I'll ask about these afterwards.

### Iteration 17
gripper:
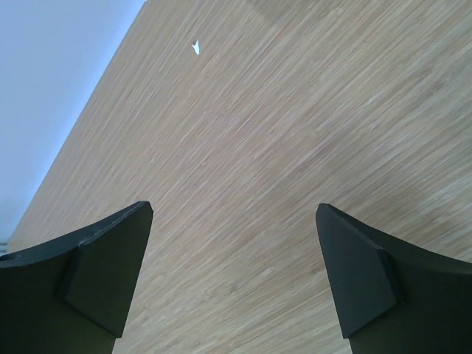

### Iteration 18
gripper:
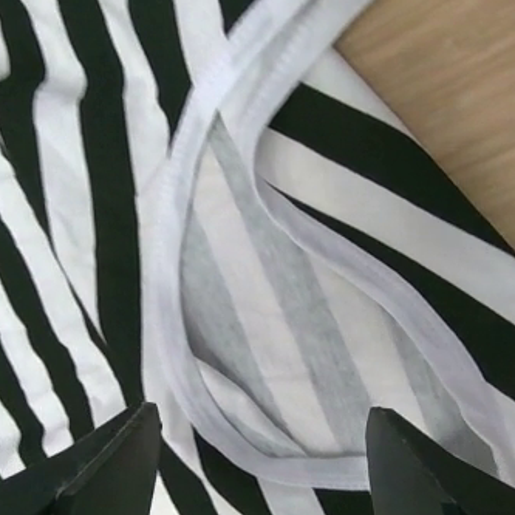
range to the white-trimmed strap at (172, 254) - 25cm

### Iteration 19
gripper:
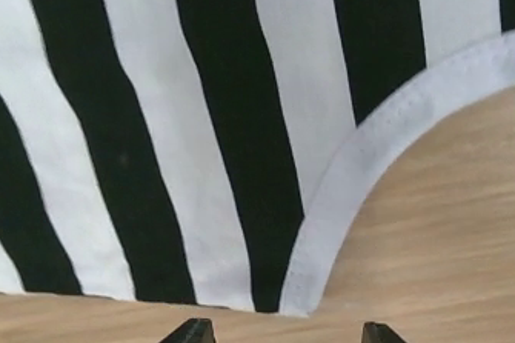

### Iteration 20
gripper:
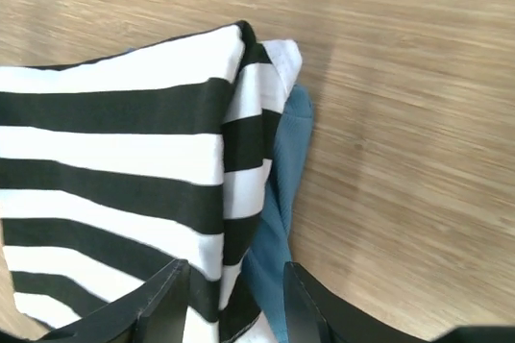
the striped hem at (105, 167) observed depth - 20cm
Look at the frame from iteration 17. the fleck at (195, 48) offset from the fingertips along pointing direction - 26cm
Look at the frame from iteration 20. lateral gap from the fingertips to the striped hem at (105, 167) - left 7cm
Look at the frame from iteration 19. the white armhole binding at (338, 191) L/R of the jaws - right
